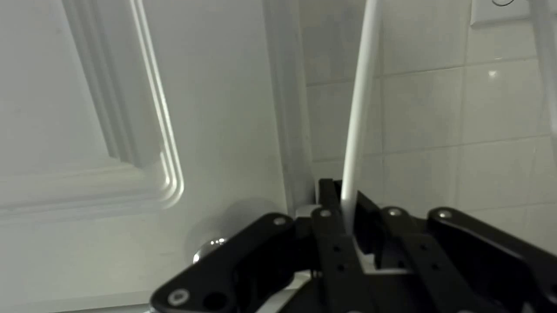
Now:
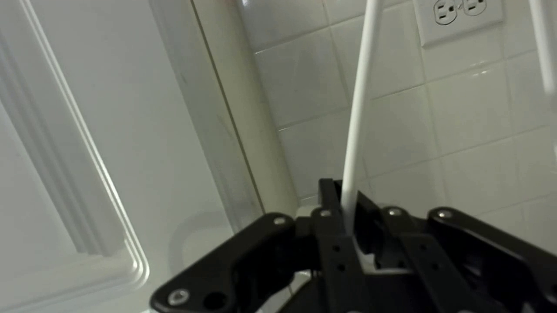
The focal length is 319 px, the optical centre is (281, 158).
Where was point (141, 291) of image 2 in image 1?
[169, 211]
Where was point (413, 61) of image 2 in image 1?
[458, 40]
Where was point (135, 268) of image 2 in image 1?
[167, 184]
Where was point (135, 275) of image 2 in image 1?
[166, 193]
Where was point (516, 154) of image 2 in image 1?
[536, 157]
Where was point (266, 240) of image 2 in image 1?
on the gripper
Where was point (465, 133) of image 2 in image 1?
[491, 125]
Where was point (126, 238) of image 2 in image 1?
[163, 151]
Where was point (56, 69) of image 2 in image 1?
out of view
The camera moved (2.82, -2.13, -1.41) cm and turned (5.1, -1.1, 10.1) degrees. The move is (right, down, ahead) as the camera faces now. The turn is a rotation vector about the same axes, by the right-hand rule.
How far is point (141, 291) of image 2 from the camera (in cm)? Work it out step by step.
In image 1: (169, 211)
Lens distortion: small
Corrected for the turn = (169, 211) rotated by (-5.1, 1.1, -10.1) degrees = (187, 259)
Shift in x = 187 - 141 = 46 px
Pixels from centre = 187 - 281 = -94 px
Depth = (focal length * move right - pixels from centre * move ahead) / shift = (319 * 2.82 - (-94) * (-1.41)) / 46 = (899.58 - 132.54) / 46 = 767.04 / 46 = 16.7 cm
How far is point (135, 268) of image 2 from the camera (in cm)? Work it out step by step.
In image 1: (167, 184)
Lens distortion: small
Corrected for the turn = (167, 184) rotated by (-5.1, 1.1, -10.1) degrees = (181, 232)
Shift in x = 181 - 135 = 46 px
Pixels from centre = 181 - 281 = -100 px
Depth = (focal length * move right - pixels from centre * move ahead) / shift = (319 * 2.82 - (-100) * (-1.41)) / 46 = (899.58 - 141) / 46 = 758.58 / 46 = 16.5 cm
